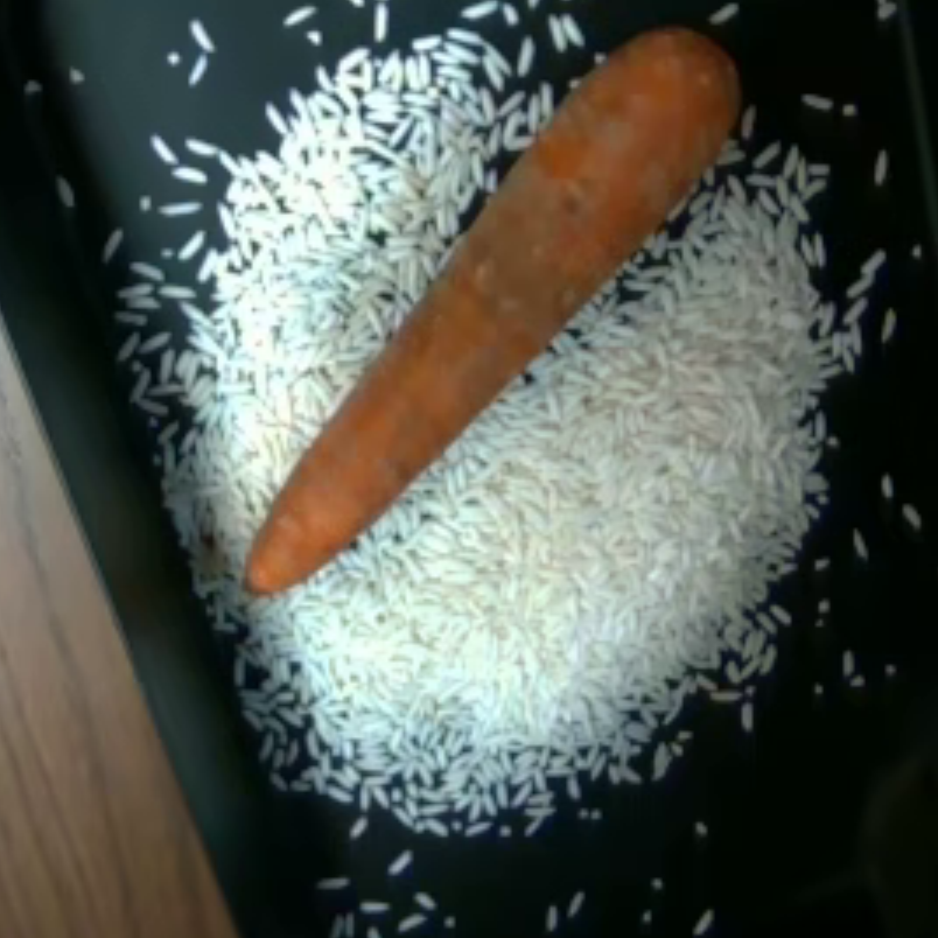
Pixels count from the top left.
1. Relative to the carrot, is steering to the right a move away from or toward it?
Toward.
2. Is the carrot closer to the right or left edge of the photo?
Right.
